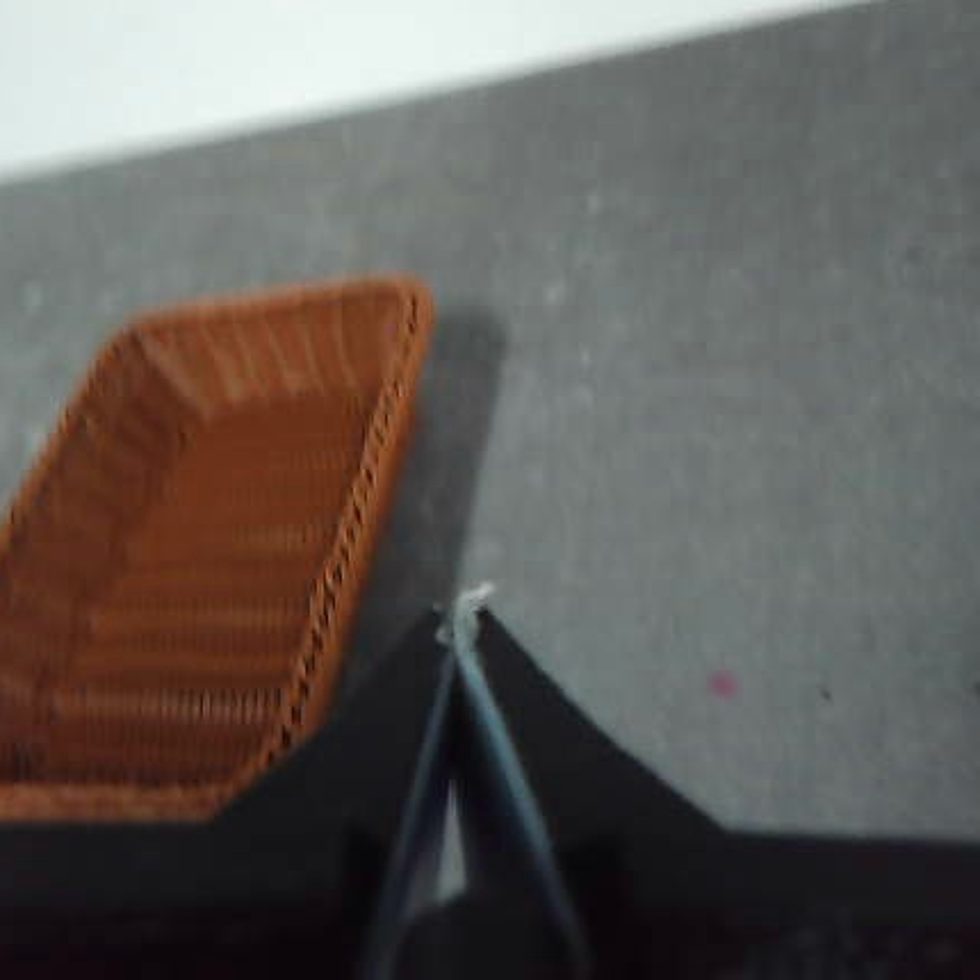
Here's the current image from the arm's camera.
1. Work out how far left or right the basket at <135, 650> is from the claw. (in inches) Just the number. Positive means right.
-6.1
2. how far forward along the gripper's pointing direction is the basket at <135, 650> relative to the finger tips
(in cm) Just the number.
29.8
